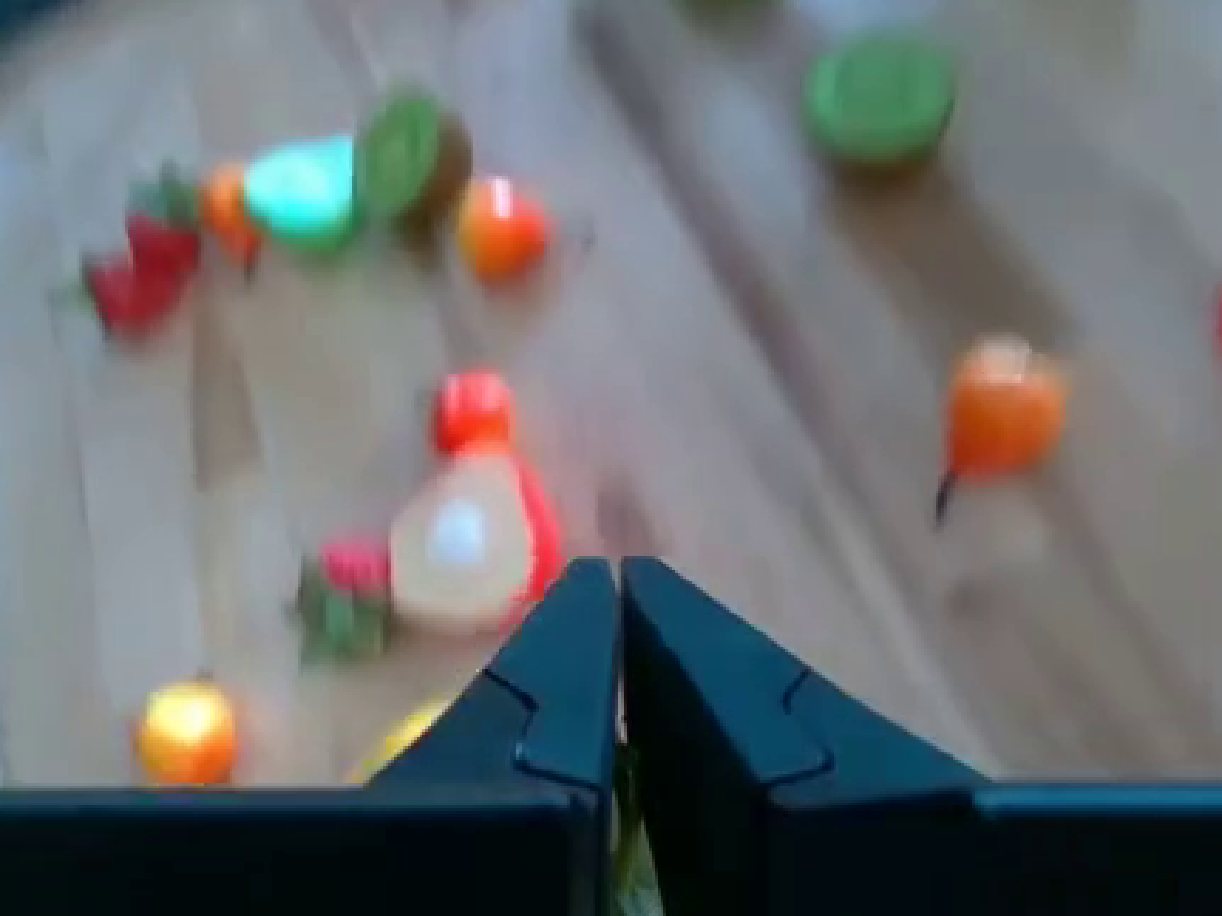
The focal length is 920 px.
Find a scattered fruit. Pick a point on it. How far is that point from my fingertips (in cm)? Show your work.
Where the fingertips would meet: pixel (629, 587), depth ≈ 10.9 cm
Scattered fruit: pixel (506, 228), depth ≈ 33.5 cm
Forward = object depth - fingertip depth = 33.5 - 10.9 = 22.6 cm
Right of the fingertips ≈ -2.3 cm
Down from the fingertips ≈ -9.3 cm
Distance = √(forward² + right² + down²) = √(22.6² + (-2.3)² + (-9.3)²) = 24.5 cm
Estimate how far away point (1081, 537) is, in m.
0.254
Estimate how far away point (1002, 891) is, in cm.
3.5
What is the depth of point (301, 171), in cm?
37.5
